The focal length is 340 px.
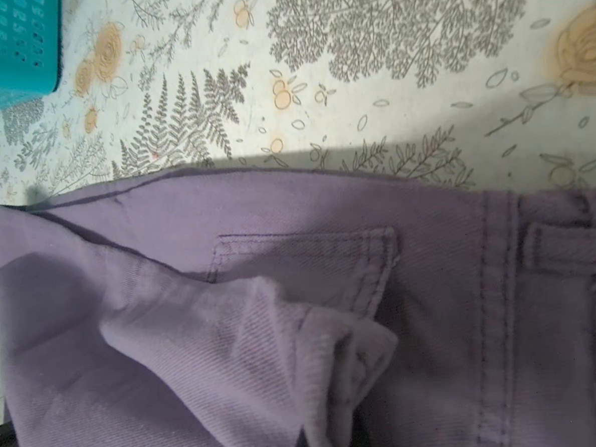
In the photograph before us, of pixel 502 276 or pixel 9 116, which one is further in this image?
pixel 9 116

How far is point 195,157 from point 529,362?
0.699ft

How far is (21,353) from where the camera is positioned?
0.230 m

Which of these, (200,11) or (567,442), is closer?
(567,442)

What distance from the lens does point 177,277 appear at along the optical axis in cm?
22.1

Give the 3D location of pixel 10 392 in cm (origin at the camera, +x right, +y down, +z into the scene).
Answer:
(-16.8, 9.4, 21.5)

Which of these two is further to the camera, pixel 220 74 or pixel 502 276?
pixel 220 74

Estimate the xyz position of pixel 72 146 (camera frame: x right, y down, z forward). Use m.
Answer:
(-0.204, -0.065, 0.336)

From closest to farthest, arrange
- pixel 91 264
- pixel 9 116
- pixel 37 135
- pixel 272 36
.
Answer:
pixel 272 36
pixel 91 264
pixel 37 135
pixel 9 116

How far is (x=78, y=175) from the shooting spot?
0.327 meters

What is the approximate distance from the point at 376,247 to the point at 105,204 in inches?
9.22

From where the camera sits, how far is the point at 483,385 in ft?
0.368

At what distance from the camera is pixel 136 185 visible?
26.4 cm

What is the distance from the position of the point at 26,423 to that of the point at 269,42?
0.793 feet

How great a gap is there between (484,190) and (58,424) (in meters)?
0.239

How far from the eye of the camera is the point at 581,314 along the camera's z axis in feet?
0.330

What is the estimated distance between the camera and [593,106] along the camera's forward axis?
111mm

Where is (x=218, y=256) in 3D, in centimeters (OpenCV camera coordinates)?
(-4.5, 1.8, 20.4)

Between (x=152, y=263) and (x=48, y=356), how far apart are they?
0.254 ft

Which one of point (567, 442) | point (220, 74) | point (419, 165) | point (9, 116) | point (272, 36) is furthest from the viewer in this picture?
point (9, 116)

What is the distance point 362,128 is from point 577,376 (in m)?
0.125

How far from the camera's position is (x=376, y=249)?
143mm

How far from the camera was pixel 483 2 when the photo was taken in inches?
5.26
